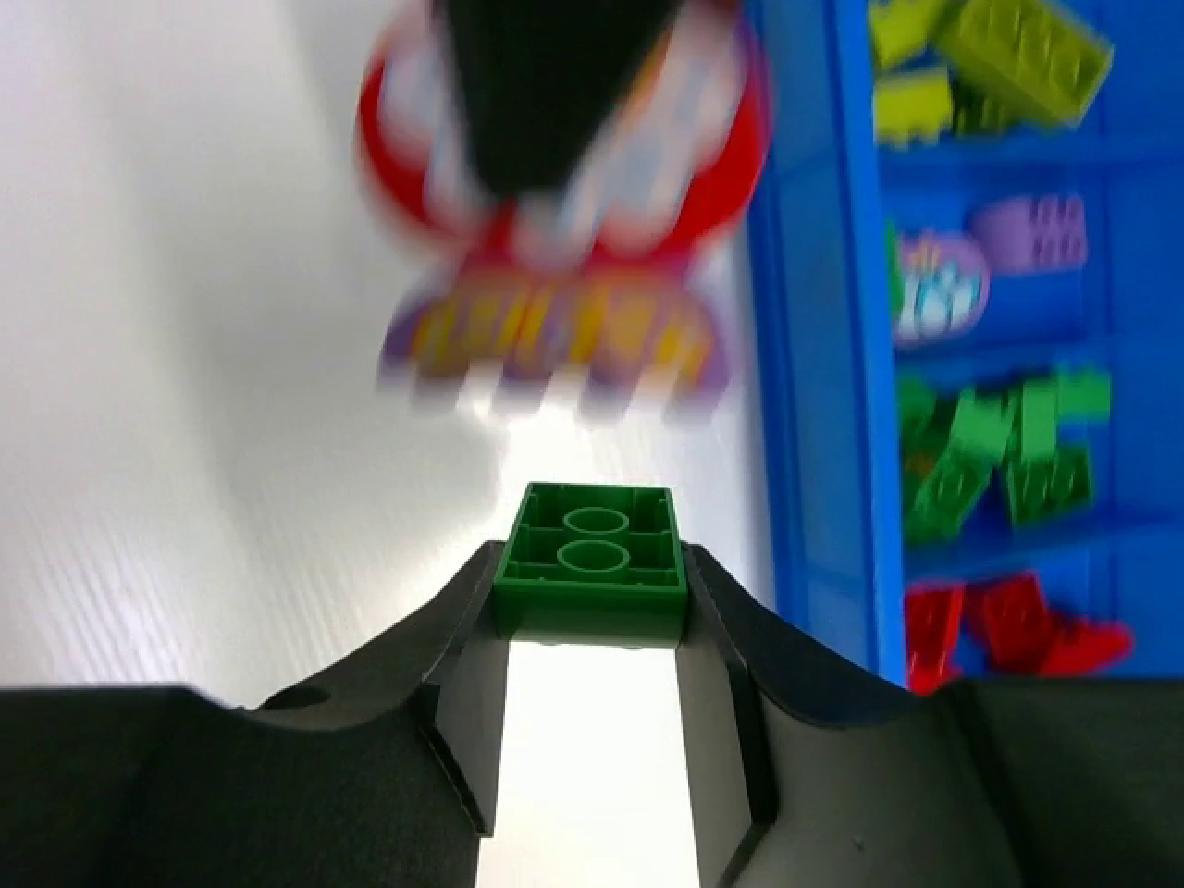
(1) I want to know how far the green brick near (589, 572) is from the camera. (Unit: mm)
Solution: 122mm
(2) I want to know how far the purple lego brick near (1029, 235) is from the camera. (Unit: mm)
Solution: 326mm
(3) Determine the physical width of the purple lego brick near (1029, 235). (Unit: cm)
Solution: 3.4cm
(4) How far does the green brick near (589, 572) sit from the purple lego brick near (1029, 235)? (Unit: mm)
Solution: 306mm
